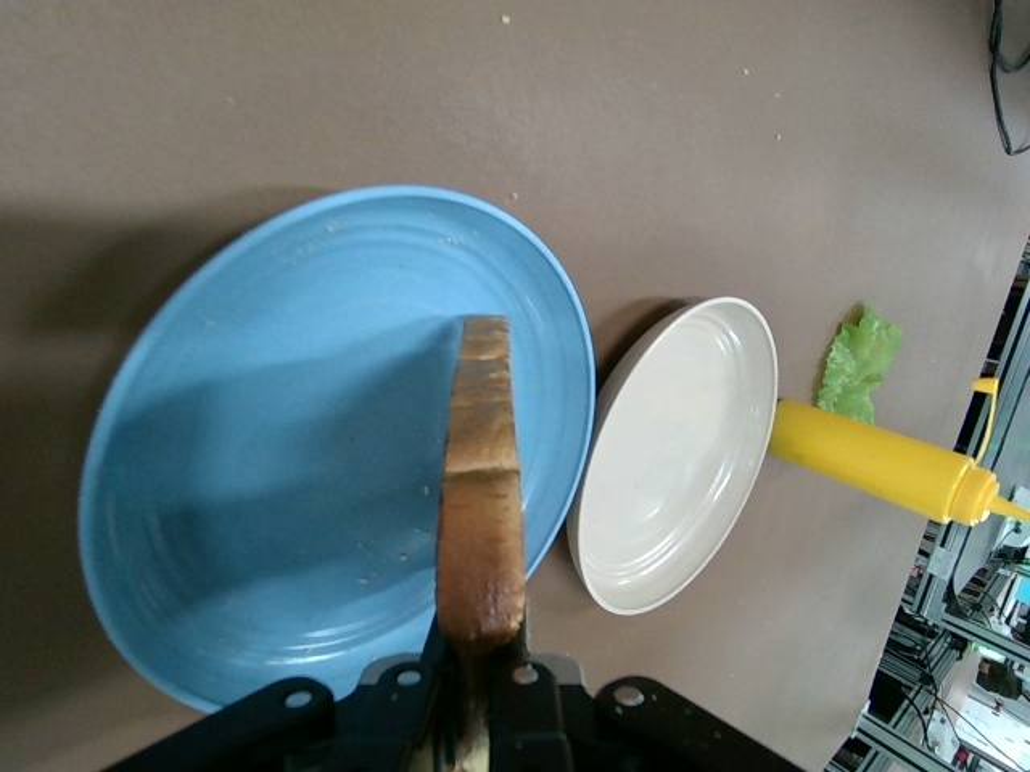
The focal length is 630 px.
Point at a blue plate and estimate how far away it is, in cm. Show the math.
Location: (259, 494)
Endpoints: (97, 607), (567, 276)
Size in pixels = sqrt((567 - 97)**2 + (607 - 276)**2) = 575 px
Real size ~ 18.9 cm
Distance from the camera = focal length * real size / size in pixels = 630 * 18.9 / 575 = 20.7 cm
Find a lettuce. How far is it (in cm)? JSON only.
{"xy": [863, 349], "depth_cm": 57.8}
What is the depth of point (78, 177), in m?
0.159
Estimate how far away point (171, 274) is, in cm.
18.1
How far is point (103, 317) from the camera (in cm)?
17.2
